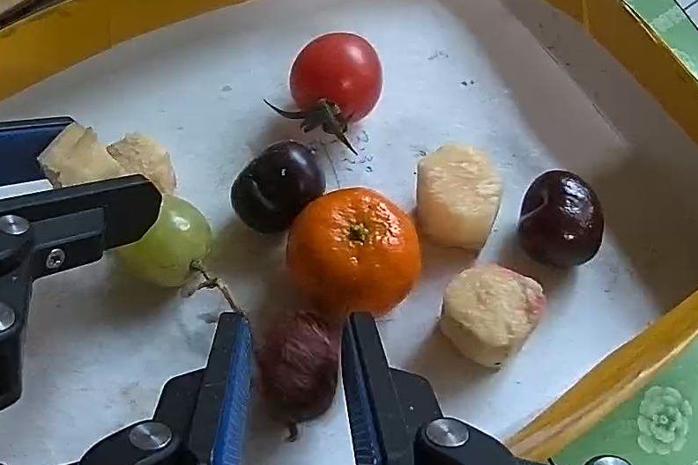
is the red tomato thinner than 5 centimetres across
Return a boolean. true
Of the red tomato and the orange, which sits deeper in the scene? the red tomato
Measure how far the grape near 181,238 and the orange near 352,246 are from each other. 4.8 centimetres
